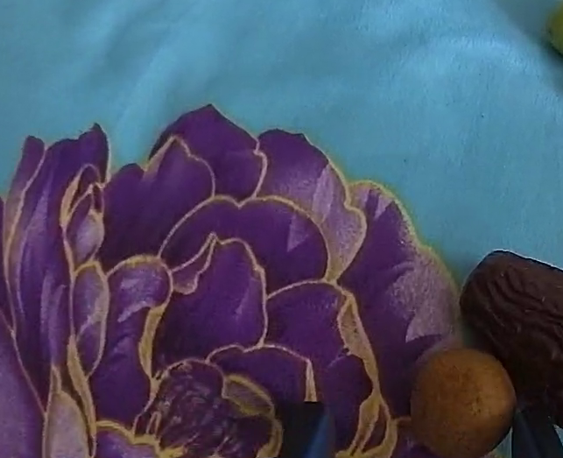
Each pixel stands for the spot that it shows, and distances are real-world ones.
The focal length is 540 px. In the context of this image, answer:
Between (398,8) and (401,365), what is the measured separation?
0.129 m

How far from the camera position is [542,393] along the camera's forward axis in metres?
0.108

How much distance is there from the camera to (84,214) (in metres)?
0.147

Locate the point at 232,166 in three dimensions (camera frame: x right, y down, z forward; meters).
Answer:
(-0.014, -0.018, 0.153)

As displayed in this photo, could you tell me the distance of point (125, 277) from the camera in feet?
0.454

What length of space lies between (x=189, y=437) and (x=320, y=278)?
52 mm

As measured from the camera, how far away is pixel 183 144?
157 millimetres

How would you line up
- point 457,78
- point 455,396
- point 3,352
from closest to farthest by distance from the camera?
point 455,396
point 3,352
point 457,78

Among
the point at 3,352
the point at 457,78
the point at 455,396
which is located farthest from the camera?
the point at 457,78

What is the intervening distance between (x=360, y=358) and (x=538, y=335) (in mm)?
44

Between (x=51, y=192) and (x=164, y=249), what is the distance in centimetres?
4.2

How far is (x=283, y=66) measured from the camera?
0.170 meters

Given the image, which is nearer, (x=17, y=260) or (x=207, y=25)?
(x=17, y=260)

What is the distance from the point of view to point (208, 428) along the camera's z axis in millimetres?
122

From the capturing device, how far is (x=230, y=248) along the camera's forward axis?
0.142 m

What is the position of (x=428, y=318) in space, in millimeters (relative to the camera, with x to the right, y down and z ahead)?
(37, 23, 132)

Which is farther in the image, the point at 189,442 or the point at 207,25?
the point at 207,25

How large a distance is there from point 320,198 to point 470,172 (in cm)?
4.6

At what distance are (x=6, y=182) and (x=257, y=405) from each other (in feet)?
0.335

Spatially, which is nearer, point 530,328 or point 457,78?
point 530,328

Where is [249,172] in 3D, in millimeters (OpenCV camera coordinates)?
(-9, -16, 152)

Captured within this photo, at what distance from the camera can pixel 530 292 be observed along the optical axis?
11.4cm

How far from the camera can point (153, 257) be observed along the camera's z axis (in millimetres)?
141
